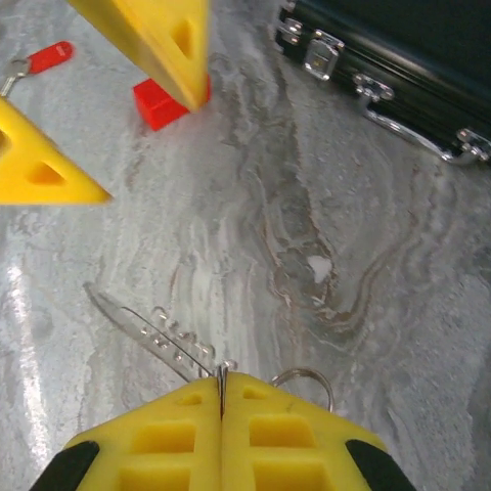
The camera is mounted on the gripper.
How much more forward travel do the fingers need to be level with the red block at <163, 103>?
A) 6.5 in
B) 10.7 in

B) 10.7 in

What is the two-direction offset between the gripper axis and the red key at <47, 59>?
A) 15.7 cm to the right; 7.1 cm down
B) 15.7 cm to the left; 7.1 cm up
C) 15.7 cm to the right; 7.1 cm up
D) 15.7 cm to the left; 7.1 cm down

B) 15.7 cm to the left; 7.1 cm up

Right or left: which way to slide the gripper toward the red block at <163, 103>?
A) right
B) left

B) left

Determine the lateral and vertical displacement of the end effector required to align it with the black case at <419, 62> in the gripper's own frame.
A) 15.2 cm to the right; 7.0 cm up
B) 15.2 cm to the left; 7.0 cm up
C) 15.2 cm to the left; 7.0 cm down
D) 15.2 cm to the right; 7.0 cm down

A) 15.2 cm to the right; 7.0 cm up

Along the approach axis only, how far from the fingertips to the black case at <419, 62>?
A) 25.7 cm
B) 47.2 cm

A) 25.7 cm

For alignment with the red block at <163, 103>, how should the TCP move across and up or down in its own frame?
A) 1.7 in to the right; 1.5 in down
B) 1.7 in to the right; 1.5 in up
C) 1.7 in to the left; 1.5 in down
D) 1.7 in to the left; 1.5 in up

D) 1.7 in to the left; 1.5 in up

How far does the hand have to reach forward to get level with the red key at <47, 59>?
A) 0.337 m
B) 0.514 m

A) 0.337 m

